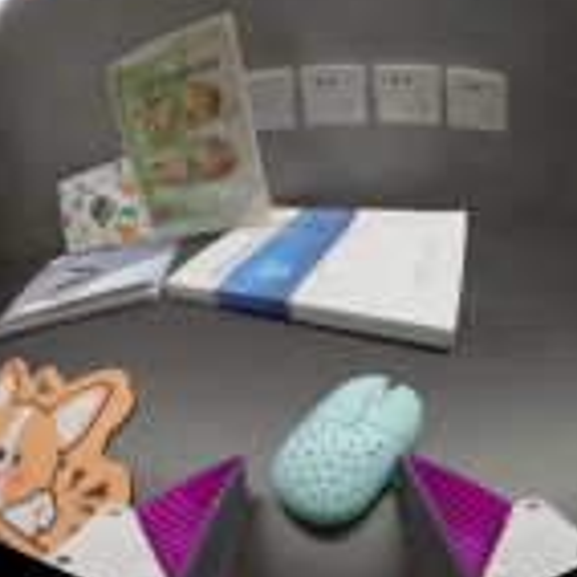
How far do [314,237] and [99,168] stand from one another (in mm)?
436

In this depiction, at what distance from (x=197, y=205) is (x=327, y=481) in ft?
1.44

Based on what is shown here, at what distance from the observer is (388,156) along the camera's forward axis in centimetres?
48.0

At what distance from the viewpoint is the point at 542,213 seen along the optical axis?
1.484 ft

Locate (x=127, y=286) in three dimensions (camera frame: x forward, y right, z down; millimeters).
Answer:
(396, -193, -6)

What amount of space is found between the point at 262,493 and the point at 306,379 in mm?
97

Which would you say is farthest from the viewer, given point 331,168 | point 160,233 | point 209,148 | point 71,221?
point 71,221

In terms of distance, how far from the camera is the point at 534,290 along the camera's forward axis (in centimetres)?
31.5

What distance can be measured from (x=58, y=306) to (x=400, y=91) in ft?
1.75

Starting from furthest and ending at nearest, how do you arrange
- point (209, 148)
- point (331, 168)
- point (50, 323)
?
point (331, 168)
point (209, 148)
point (50, 323)

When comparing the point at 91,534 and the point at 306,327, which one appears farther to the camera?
the point at 306,327

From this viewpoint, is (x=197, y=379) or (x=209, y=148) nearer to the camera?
(x=197, y=379)

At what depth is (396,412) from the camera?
0.18m

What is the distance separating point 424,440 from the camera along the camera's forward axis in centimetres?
19.7

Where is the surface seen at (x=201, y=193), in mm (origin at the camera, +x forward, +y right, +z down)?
(491, -127, -139)

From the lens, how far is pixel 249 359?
0.947 feet

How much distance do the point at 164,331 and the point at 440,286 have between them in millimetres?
268

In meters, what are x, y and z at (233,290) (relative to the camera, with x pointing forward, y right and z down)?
(0.342, -0.053, 0.001)

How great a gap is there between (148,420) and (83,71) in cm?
64.4

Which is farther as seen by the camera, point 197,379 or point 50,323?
point 50,323

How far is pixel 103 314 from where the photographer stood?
0.39 metres

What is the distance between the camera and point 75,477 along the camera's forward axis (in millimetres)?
193

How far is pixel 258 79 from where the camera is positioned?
1.487 ft
